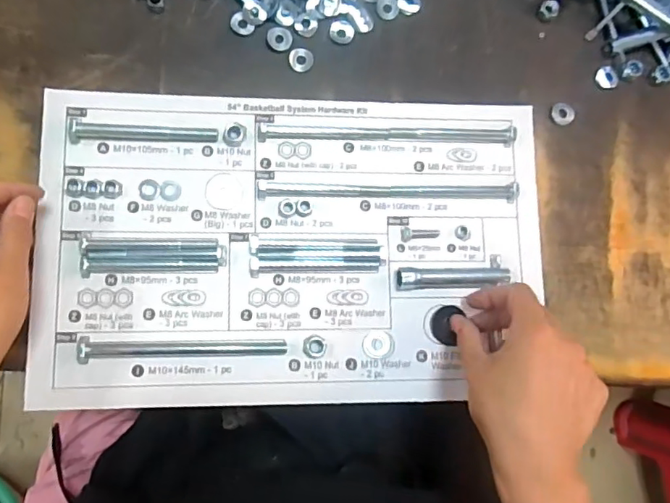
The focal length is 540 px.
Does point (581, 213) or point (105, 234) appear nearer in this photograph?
point (105, 234)

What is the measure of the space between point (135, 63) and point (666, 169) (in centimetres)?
46.3

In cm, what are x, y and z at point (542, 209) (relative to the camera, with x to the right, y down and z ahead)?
(17.4, -3.6, 46.5)

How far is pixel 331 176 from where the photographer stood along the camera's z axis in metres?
0.43

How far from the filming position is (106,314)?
1.282 feet

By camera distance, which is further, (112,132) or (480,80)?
(480,80)

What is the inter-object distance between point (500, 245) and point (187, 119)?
272 mm

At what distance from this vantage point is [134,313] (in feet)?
1.30

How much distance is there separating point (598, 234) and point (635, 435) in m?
0.92

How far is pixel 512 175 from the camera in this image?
0.46 meters

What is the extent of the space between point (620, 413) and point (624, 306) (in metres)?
0.89

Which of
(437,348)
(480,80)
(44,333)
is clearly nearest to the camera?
(44,333)

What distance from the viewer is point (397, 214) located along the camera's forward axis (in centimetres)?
44.0

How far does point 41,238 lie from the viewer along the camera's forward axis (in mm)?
387

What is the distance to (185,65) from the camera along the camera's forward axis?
429 mm

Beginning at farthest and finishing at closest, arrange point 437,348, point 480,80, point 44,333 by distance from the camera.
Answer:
point 480,80
point 437,348
point 44,333

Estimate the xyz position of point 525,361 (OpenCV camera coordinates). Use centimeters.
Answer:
(11.9, 6.9, 34.6)

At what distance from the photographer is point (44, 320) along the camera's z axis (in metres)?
0.38

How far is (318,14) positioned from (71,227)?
264 millimetres

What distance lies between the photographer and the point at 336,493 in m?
0.38

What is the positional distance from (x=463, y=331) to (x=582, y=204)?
166 mm

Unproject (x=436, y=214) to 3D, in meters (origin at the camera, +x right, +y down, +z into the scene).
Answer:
(0.082, -0.030, 0.445)

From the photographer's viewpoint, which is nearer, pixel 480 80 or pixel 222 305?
pixel 222 305
